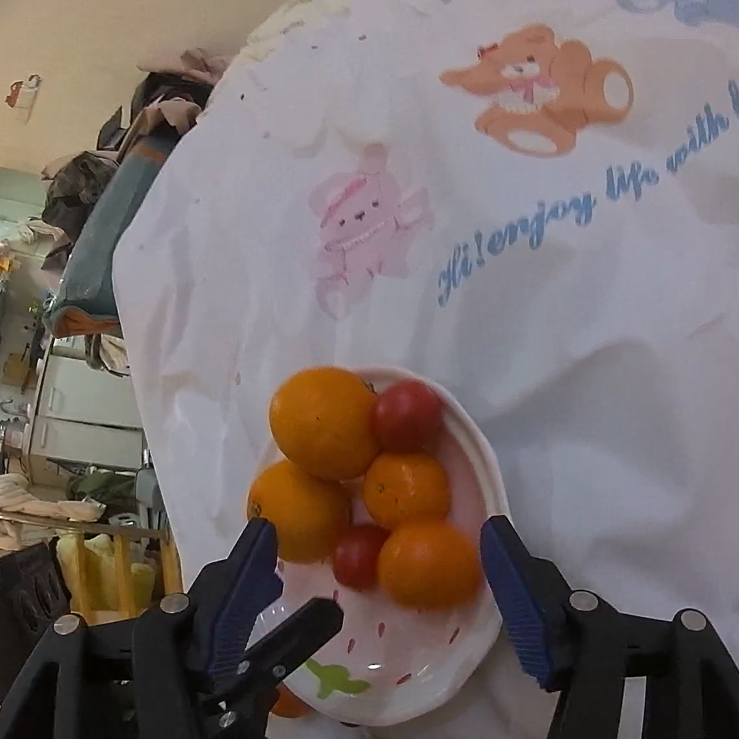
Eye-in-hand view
Is it the white cartoon-print cloth or the pink strawberry-print plate that's farther from the camera?
That's the pink strawberry-print plate.

Is the red fruit @ (406, 410) more than 2 centimeters wide, edge to edge? True or false?
true

